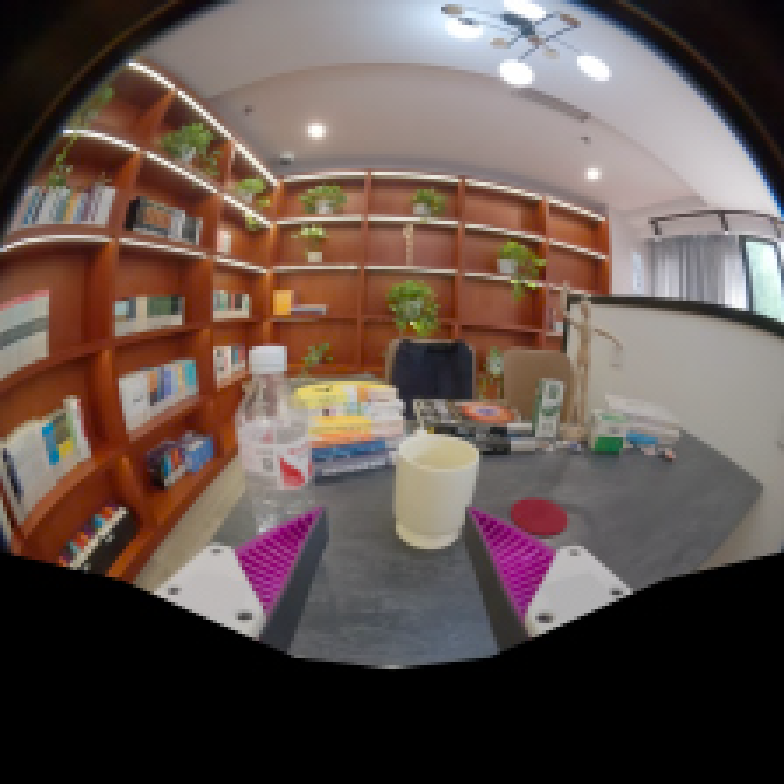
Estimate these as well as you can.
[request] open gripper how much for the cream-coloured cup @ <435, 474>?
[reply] 8 cm
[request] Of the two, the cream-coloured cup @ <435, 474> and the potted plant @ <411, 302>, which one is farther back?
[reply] the potted plant
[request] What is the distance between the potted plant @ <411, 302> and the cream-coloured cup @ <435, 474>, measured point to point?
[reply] 216 cm
